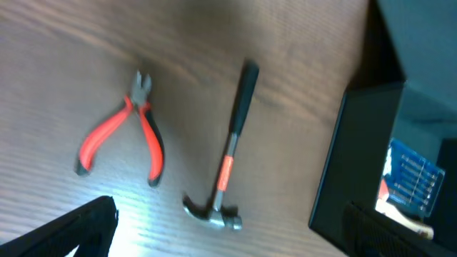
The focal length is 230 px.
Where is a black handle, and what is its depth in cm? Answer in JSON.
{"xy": [250, 72], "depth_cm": 25.6}
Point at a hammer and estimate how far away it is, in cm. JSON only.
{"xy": [218, 217], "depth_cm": 24.1}
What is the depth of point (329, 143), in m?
0.299
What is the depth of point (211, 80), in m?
0.252
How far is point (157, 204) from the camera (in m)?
0.236
